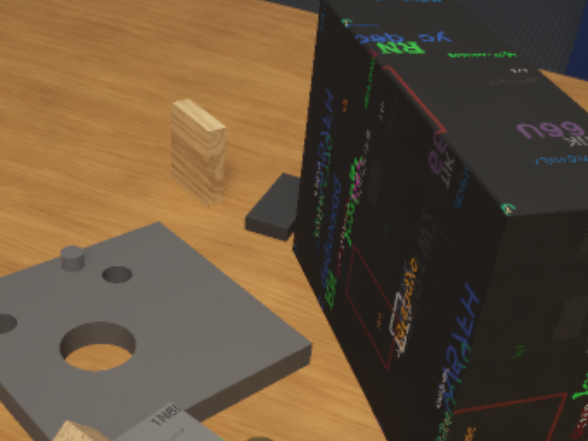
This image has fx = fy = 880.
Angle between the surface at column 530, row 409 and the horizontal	90°
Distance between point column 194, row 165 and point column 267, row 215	5.8 centimetres
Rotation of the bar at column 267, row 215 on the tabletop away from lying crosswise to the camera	69°
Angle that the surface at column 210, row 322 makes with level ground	0°
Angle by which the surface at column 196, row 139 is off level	90°
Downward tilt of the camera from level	33°
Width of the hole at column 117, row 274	1.6 centimetres
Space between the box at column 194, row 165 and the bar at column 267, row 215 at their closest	2.5 centimetres
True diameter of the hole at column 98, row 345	3.6 centimetres
